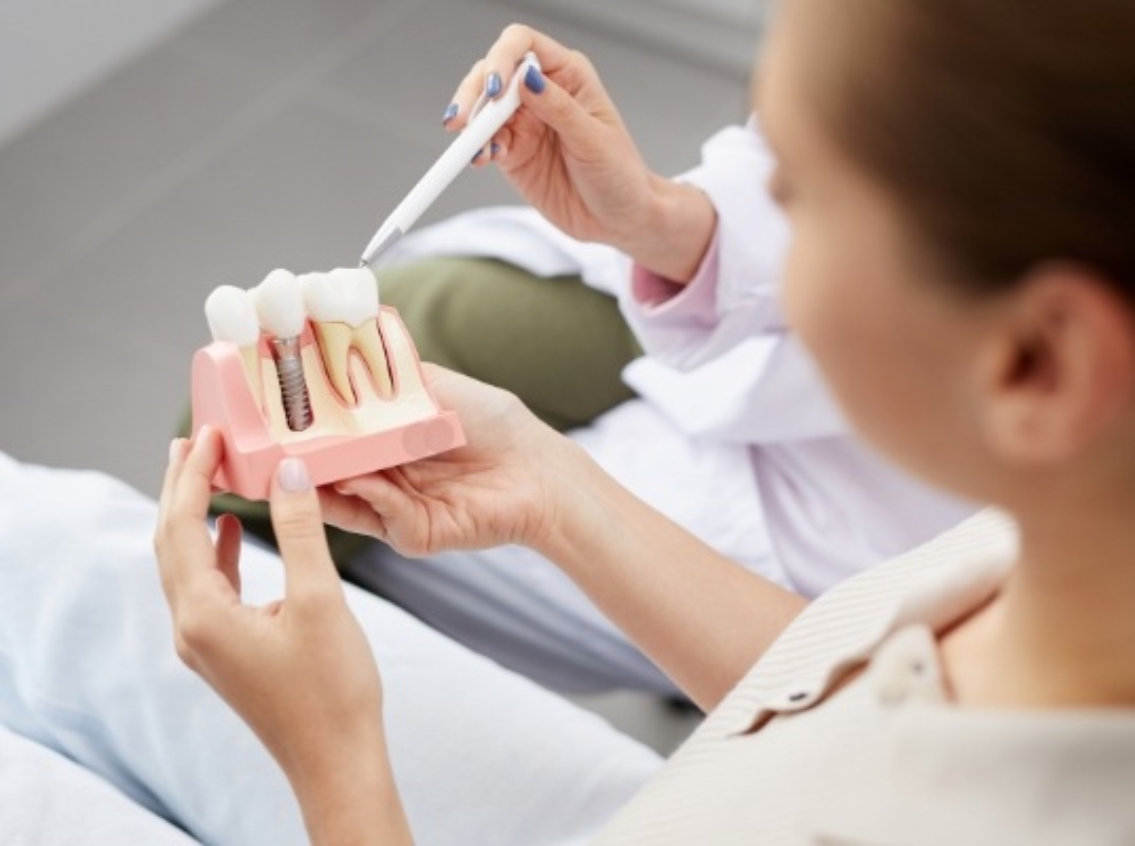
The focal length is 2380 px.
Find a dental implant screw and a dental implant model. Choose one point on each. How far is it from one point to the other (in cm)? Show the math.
Dental implant screw: pixel (292, 383), depth ≈ 88.9 cm
Dental implant model: pixel (313, 381), depth ≈ 90.3 cm
Offset across the image ≈ 0.6 cm
Depth offset = 90.3 − 88.9 = 1.4 cm
Total distance = √(offset across the image² + depth offset²) = √(0.6² + 1.4²) = 1.5 cm
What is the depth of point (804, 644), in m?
0.827
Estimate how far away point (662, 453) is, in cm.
116.4
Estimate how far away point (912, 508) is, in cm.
111.8
